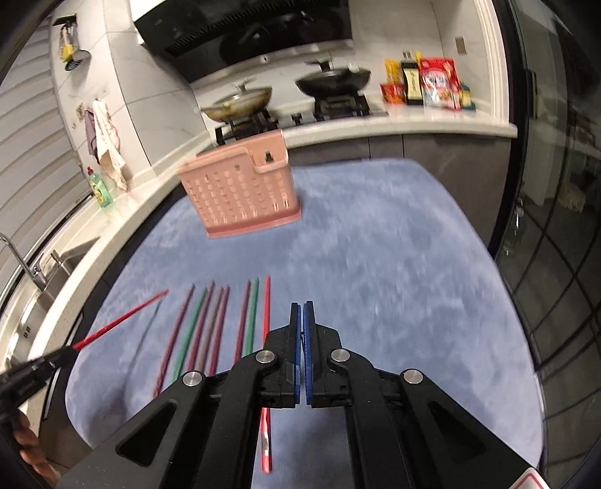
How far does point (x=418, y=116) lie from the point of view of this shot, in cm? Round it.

roughly 64 centimetres

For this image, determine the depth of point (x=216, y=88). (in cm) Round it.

roughly 101 centimetres

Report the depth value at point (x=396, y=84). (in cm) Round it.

roughly 82 centimetres

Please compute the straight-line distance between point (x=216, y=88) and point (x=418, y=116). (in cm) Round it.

roughly 107 centimetres

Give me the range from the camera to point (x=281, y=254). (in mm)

roughly 343 millimetres

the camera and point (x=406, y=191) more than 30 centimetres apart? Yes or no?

yes

